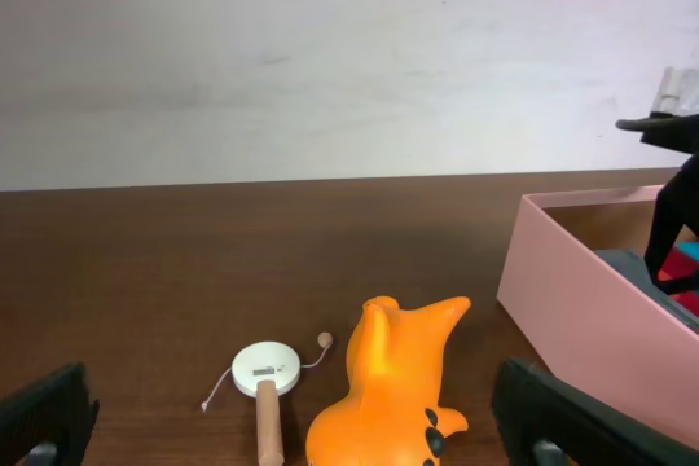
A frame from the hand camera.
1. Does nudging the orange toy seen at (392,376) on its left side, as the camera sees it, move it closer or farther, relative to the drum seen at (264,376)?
Farther.
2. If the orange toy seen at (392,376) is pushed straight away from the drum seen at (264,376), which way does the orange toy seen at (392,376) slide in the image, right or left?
Right.
